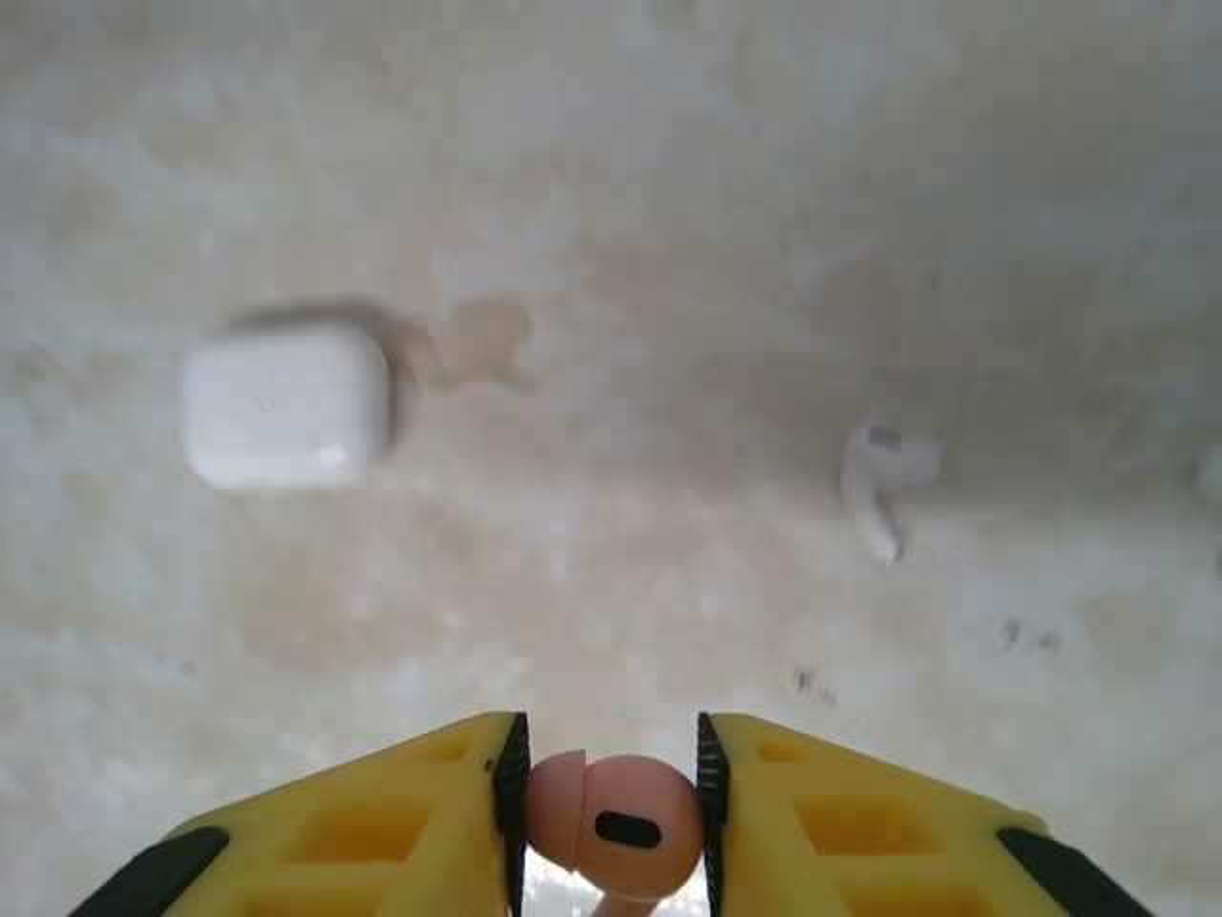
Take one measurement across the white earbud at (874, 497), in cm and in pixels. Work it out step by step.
Real size ≈ 2.6 cm
Edge pixels: (859, 532), (903, 434)
Size in the image = sqrt((903 - 859)^2 + (532 - 434)^2) = 107 px
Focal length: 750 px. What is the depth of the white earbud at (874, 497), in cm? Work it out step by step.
Depth = focal length * real size / size in the image = 750 * 2.6 / 107 = 18.2 cm
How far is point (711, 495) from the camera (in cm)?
19.6
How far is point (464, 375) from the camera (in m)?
0.210
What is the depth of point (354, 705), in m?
0.212
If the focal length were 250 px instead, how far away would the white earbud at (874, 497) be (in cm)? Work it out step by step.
Depth = focal length * real size / size in the image = 250 * 2.6 / 107 = 6.1 cm
